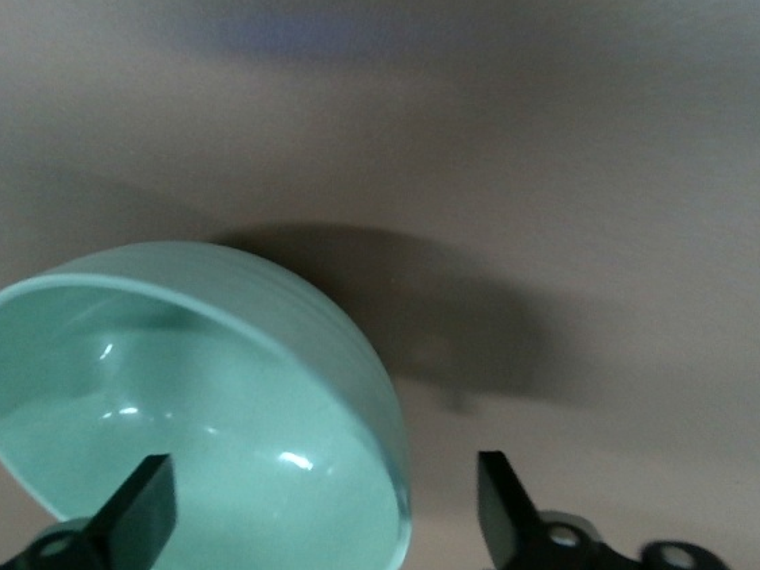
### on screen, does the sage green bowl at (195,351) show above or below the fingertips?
above

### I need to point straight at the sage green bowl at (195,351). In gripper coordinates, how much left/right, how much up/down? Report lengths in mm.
left by 50 mm / up by 26 mm

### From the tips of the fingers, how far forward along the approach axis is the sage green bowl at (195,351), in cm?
approx. 3.1 cm

